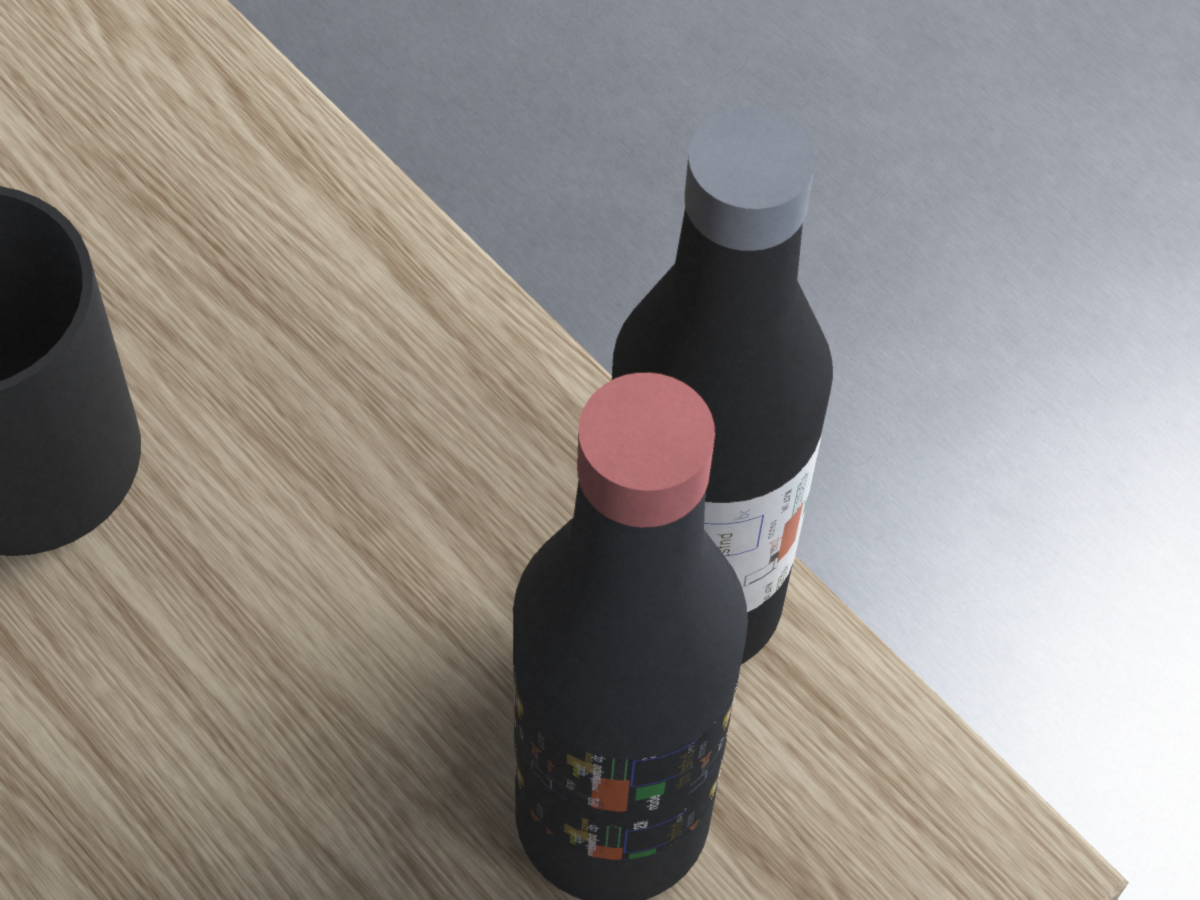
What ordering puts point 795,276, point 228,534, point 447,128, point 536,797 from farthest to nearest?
point 447,128 → point 228,534 → point 536,797 → point 795,276

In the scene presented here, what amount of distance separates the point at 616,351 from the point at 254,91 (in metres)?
0.275

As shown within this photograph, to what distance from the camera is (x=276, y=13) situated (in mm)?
1787

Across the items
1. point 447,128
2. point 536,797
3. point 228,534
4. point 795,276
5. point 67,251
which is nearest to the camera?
point 795,276

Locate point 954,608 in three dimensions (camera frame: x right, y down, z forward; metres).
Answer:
(0.239, 0.107, 1.546)

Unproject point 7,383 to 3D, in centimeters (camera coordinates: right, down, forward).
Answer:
(-17.1, -1.9, 66.0)

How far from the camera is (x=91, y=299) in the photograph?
2.219 feet

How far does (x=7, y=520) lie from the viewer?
720 mm

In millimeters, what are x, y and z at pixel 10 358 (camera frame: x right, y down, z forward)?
(-199, -31, 773)

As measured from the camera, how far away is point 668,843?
653 mm

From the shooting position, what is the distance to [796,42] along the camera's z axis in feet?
5.860

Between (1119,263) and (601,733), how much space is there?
1.196 metres

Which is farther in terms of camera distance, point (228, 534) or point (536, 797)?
point (228, 534)

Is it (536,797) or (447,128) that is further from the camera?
(447,128)

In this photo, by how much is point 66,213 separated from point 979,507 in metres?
0.906

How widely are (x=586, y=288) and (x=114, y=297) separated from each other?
0.891 meters

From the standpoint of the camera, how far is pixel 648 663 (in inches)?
21.86

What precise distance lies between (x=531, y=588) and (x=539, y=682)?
0.024m

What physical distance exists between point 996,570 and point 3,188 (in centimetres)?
99.0

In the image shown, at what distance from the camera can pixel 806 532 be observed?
5.155 ft

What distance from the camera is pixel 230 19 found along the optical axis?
33.64 inches

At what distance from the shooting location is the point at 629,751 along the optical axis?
1.917 feet
